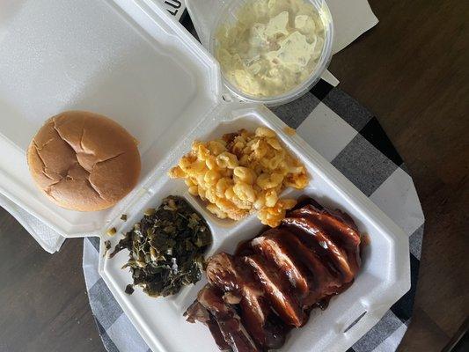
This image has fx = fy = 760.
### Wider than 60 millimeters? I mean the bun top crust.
Yes.

